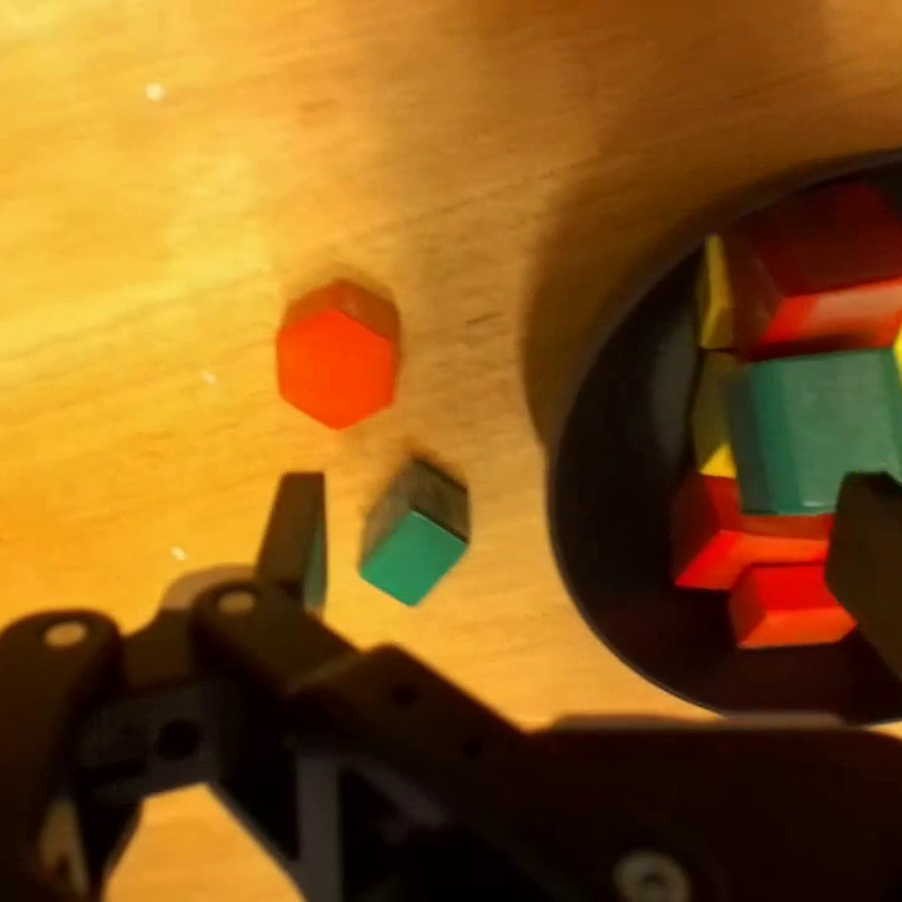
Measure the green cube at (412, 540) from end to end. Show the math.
Real size ≈ 4.4 cm
Endpoints: (382, 591), (449, 479)
Size in the image = √((449 - 382)² + (591 - 479)²) = 131 px
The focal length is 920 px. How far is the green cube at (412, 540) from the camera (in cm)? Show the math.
Distance = focal length · real size / size in the image = 920 · 4.4 / 131 = 30.9 cm
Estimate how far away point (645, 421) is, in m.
0.291
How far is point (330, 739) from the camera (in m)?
0.090
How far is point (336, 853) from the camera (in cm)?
9.5
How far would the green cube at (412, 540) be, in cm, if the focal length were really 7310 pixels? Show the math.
Distance = focal length · real size / size in the image = 7310 · 4.4 / 131 = 245.5 cm
